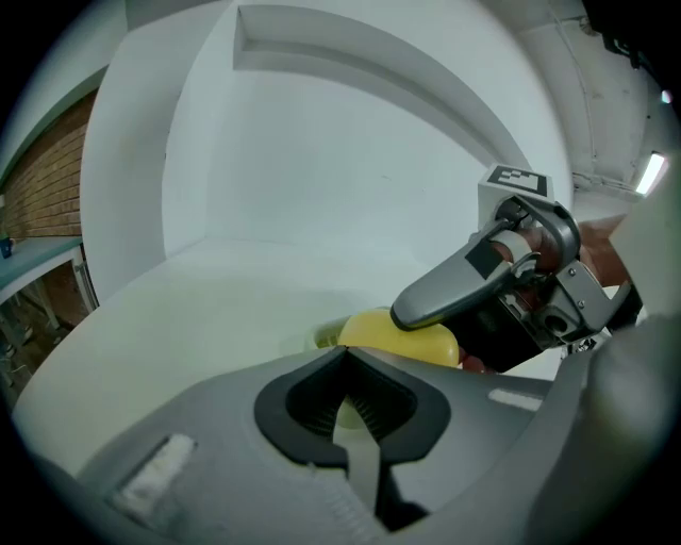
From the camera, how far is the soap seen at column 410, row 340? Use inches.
The depth is 4.0 in.
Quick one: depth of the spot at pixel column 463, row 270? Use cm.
About 7.8 cm from the camera.
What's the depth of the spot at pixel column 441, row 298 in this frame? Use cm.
Its depth is about 7.9 cm.
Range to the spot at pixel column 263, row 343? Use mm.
Roughly 147 mm.
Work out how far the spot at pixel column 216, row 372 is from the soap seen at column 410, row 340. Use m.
Estimated: 0.158 m.
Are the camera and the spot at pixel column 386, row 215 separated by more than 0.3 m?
yep
